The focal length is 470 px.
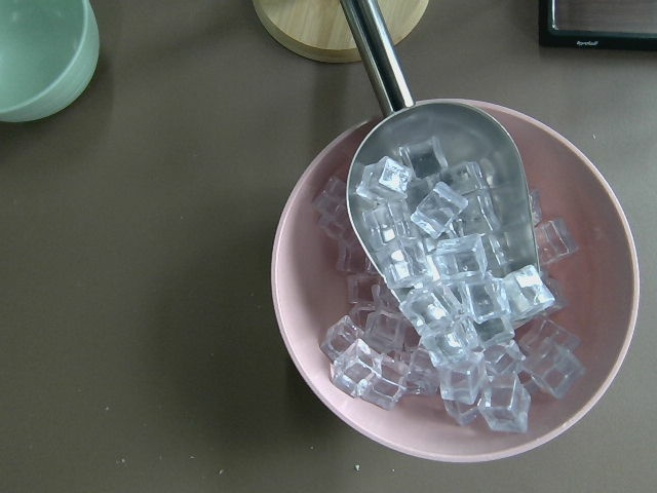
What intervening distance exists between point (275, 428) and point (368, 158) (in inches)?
8.15

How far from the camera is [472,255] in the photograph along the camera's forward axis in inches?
10.07

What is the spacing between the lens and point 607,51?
0.376 metres

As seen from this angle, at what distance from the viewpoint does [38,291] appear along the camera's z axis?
37.1 cm

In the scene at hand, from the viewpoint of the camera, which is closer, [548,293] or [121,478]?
[548,293]

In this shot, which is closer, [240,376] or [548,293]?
[548,293]

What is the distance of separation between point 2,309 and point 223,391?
0.187 m

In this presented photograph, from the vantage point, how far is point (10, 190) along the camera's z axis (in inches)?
15.16

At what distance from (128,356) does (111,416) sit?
0.045m

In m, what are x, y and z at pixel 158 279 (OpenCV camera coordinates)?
(-0.132, 0.027, 0.367)

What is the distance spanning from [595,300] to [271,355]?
0.219m

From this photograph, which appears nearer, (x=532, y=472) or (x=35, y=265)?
(x=532, y=472)

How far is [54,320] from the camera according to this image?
1.202 feet

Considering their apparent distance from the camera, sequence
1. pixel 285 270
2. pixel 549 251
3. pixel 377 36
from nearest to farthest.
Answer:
pixel 377 36 → pixel 285 270 → pixel 549 251

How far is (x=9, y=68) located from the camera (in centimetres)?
38.8

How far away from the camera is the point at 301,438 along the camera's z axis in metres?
0.343

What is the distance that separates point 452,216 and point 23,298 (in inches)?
13.04

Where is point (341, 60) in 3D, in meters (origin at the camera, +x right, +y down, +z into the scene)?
(0.009, -0.150, 0.384)

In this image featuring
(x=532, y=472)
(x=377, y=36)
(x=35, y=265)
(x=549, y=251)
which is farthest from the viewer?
(x=35, y=265)

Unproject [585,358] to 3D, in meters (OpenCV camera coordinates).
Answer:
(0.145, 0.065, 0.268)

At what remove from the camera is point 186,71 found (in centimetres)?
39.3

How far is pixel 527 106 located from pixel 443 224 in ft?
0.563

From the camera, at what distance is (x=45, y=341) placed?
0.364 meters
